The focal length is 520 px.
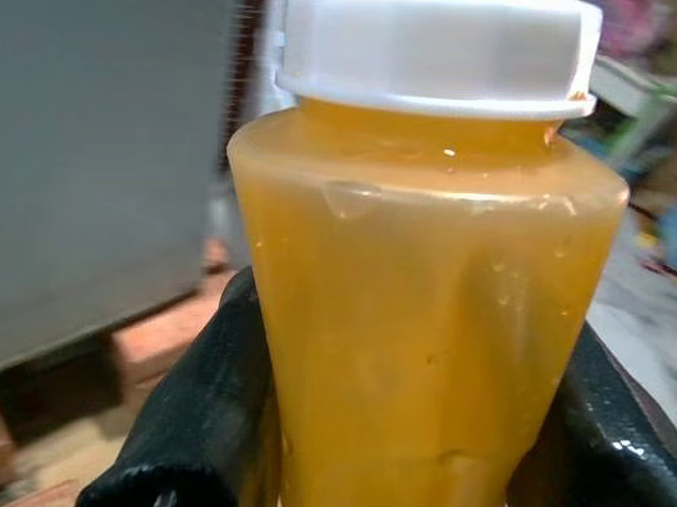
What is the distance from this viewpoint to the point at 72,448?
77.3cm

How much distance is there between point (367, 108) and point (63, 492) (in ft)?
2.799

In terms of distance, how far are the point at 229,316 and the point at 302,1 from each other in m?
0.040

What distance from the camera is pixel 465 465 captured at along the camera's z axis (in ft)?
0.201

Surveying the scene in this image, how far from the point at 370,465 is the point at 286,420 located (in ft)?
0.038

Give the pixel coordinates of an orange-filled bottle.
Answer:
(422,305)

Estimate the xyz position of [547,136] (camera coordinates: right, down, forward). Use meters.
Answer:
(0.026, -0.014, 0.063)

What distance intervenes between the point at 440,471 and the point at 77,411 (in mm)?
889

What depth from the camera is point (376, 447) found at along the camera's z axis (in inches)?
2.38

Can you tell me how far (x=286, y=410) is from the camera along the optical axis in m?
0.064

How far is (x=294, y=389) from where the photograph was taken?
62 mm

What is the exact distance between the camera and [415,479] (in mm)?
62

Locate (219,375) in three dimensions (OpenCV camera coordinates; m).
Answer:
(-0.014, 0.014, 0.059)

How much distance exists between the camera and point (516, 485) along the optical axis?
67 millimetres

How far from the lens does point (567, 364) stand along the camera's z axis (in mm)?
62
